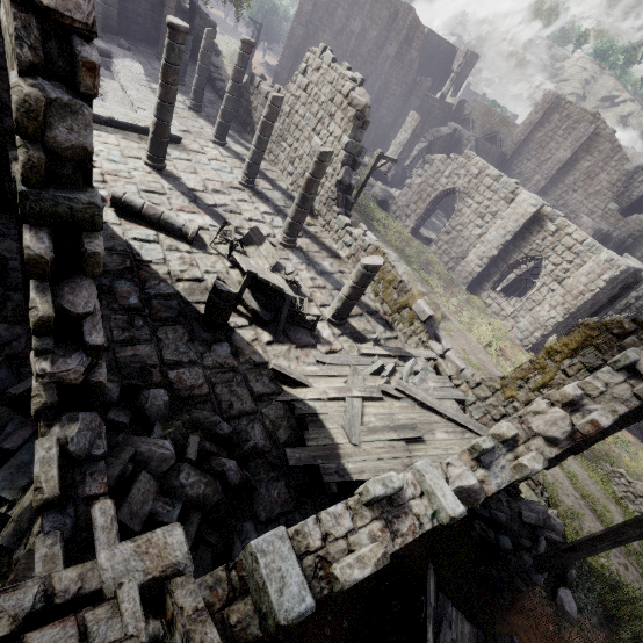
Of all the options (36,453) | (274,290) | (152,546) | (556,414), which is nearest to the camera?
(152,546)

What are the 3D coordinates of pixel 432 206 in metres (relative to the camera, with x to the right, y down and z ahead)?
(7.23, -7.52, 25.25)

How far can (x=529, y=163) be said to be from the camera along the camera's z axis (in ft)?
129

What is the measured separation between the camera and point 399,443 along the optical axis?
297 inches

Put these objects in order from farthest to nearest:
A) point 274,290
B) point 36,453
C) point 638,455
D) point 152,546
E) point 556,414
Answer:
point 638,455 > point 274,290 > point 556,414 > point 36,453 > point 152,546

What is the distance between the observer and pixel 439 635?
6192mm

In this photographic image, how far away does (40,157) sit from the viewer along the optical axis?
3484 mm

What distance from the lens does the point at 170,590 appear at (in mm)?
2763

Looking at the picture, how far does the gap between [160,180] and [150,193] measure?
104cm

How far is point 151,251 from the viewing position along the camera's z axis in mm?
9315

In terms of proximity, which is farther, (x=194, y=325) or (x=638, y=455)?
(x=638, y=455)

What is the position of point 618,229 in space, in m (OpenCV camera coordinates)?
(25.70, -7.91, 34.01)

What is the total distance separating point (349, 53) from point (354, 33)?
1759 mm

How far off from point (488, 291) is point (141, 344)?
20389 millimetres

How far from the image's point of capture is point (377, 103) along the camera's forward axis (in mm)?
43264

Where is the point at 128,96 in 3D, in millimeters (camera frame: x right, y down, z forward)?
(-7948, -9158, 15395)

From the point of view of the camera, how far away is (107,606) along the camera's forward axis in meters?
2.21

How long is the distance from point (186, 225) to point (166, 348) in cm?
438

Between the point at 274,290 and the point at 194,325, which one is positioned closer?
the point at 194,325

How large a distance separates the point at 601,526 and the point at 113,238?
17.1 m

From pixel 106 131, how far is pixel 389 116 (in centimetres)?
3872

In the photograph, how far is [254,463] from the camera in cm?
651

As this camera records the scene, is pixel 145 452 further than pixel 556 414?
No
